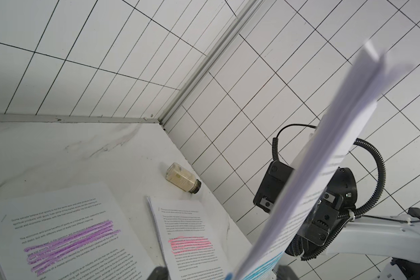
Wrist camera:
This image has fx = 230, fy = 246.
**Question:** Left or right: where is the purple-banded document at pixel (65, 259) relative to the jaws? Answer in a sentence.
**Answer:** The purple-banded document at pixel (65, 259) lies to the gripper's left.

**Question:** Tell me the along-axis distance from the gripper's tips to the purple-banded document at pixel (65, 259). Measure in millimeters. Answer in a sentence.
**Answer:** Looking down the gripper's axis, the fingertips are behind the purple-banded document at pixel (65, 259) by 181 mm.

